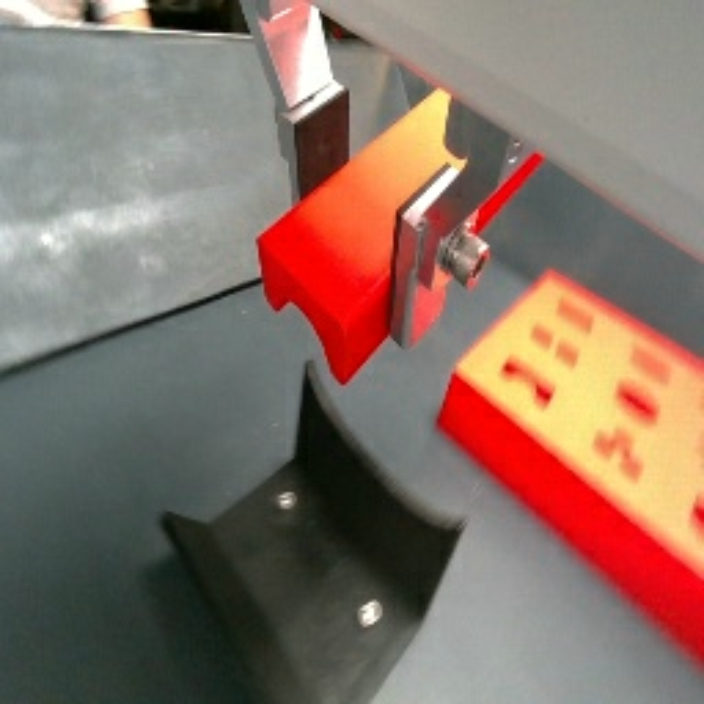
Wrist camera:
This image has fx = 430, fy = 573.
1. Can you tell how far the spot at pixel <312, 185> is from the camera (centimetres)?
15.8 centimetres
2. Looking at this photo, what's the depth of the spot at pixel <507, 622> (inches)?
10.7 inches
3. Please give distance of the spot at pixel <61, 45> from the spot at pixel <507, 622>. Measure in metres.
0.489 metres
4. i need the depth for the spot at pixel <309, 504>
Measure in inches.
11.4 inches
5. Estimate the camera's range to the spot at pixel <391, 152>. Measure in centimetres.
15.9 centimetres
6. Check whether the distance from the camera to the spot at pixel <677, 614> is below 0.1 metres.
No
